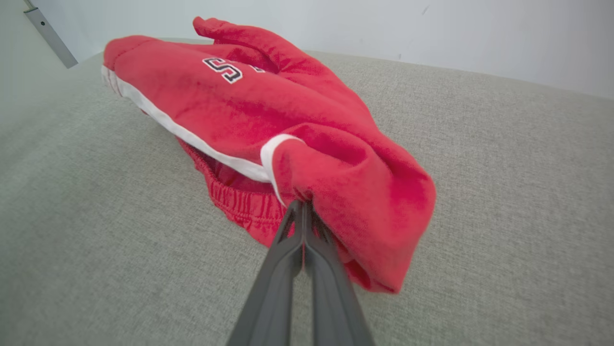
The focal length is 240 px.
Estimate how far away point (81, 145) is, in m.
0.20
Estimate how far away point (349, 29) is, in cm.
52.9
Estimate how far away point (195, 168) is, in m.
0.17
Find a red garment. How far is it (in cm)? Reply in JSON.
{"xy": [271, 124], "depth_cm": 11.8}
